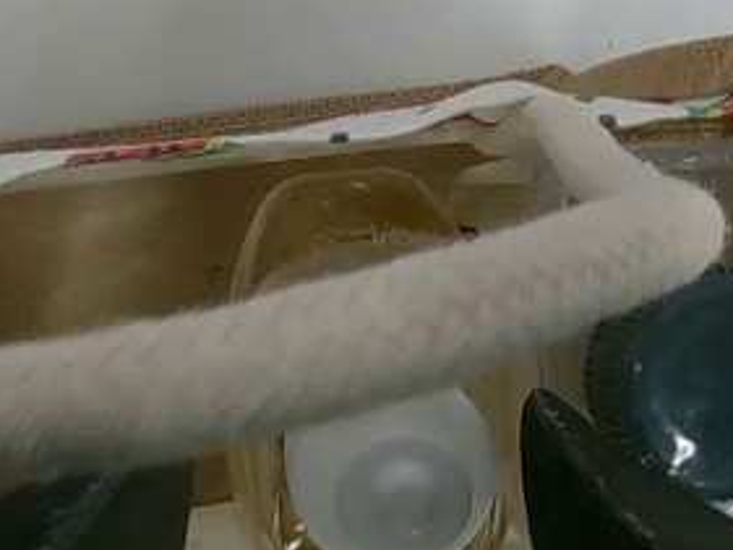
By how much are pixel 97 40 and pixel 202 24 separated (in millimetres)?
32

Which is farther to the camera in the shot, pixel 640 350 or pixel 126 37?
pixel 126 37

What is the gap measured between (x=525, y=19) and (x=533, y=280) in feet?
0.855

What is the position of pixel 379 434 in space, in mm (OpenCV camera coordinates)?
(2, 21, 132)

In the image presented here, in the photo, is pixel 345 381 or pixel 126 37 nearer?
pixel 345 381

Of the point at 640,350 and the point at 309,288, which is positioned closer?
the point at 309,288

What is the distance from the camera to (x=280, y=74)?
316 mm

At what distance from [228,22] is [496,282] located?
0.835ft

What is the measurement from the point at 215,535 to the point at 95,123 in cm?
12.9

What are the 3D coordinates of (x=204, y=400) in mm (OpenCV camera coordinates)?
(-11, 9, 69)

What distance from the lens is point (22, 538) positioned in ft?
0.294

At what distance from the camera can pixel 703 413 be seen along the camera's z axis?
0.486 feet

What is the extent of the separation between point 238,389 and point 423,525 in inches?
2.82

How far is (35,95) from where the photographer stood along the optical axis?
0.308 metres

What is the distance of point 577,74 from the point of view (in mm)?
320

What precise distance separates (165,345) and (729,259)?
0.387 ft

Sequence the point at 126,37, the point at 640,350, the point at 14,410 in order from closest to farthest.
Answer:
the point at 14,410 → the point at 640,350 → the point at 126,37

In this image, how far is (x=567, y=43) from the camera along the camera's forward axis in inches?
12.84

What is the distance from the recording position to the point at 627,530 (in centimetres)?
9.4

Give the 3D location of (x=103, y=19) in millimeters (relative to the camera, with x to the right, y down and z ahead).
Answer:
(-81, -78, 309)

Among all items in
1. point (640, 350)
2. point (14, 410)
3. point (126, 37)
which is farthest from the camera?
point (126, 37)

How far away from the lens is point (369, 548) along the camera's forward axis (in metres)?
0.136

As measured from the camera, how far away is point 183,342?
7.0 centimetres
